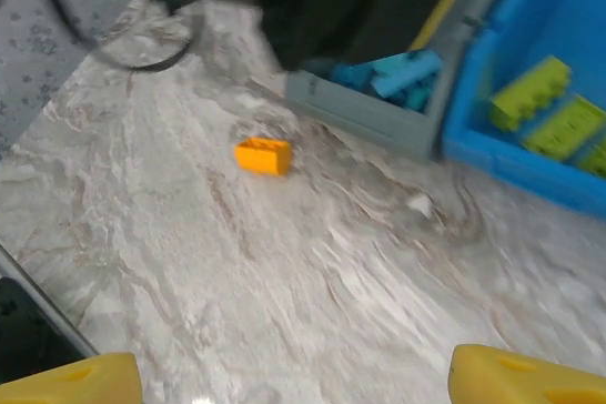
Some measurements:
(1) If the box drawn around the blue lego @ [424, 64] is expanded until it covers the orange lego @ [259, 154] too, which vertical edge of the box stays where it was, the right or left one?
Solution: Right
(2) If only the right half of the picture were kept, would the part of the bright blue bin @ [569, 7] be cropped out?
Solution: No
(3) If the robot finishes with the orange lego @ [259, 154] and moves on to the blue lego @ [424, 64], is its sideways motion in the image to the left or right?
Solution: Right
